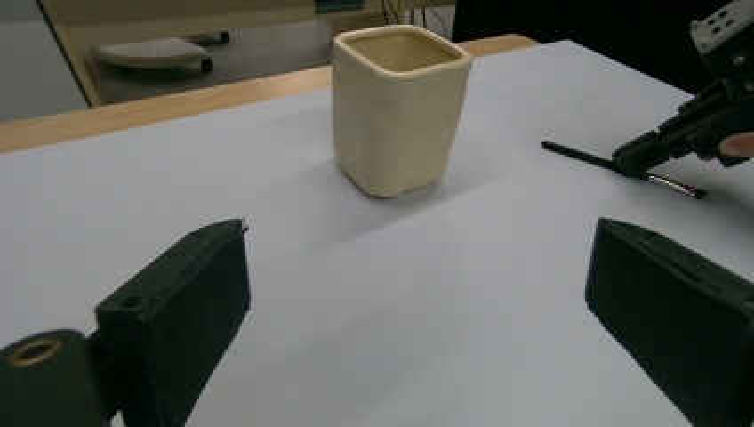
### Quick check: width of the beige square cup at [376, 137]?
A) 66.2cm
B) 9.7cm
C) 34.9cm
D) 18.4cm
B

